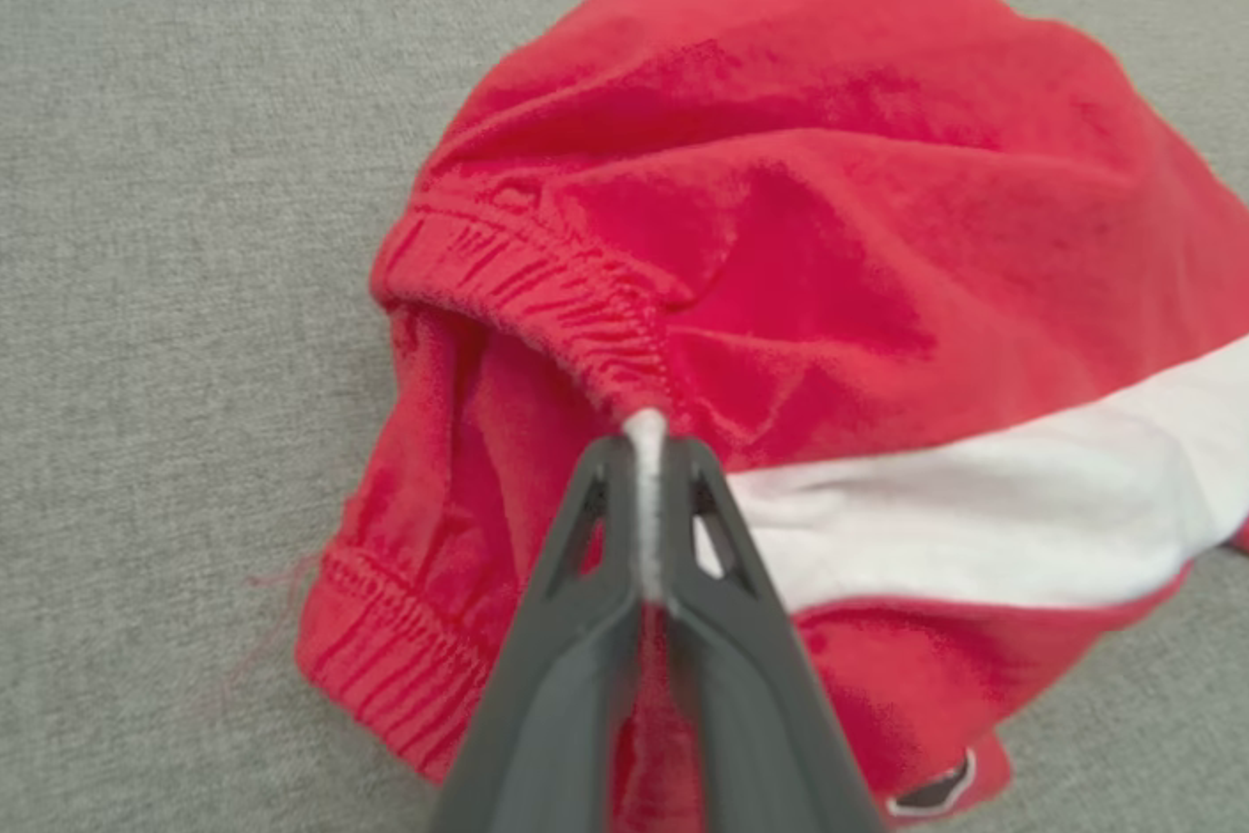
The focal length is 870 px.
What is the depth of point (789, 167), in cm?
12.7
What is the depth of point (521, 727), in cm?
6.6
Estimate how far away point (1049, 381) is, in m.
0.13
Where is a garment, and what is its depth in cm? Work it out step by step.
Pixel: (881, 256)
Opposite edges: (438, 145), (1071, 665)
Apparent span = sqrt((1071 - 438)^2 + (665 - 145)^2) = 819 px
True span: about 12.2 cm
Distance from the camera = focal length * true span / apparent span = 870 * 12.2 / 819 = 13.0 cm
